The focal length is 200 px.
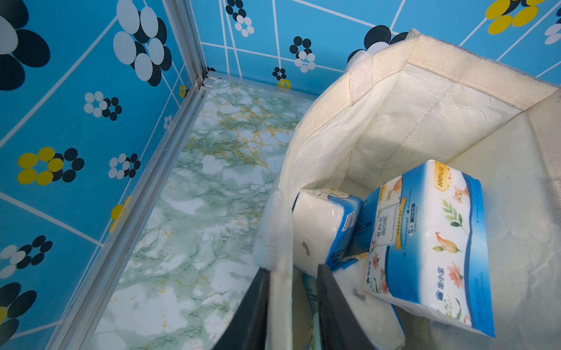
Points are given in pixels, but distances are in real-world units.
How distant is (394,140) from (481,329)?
0.207 meters

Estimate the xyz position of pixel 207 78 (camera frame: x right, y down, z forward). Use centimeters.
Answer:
(-22.6, -22.3, 53.9)

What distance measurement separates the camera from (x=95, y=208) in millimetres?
326

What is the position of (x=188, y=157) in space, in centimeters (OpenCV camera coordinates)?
(-21.1, -1.5, 40.9)

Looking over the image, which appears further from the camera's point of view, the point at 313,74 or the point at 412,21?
the point at 313,74

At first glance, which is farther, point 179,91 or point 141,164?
point 179,91

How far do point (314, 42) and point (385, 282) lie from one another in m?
0.465

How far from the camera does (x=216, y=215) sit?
366 mm

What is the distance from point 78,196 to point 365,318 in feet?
1.404

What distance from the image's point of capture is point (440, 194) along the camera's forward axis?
0.195 meters

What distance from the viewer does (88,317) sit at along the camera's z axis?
0.290 metres

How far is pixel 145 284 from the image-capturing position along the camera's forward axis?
1.000 ft

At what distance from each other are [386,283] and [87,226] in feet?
1.449

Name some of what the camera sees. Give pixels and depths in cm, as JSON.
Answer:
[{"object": "tallest pack", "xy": [425, 243], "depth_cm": 17.5}]

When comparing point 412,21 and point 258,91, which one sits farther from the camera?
point 258,91

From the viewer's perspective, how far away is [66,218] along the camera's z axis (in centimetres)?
28.5

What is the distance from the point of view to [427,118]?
0.246 meters

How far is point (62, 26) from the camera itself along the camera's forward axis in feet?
0.799
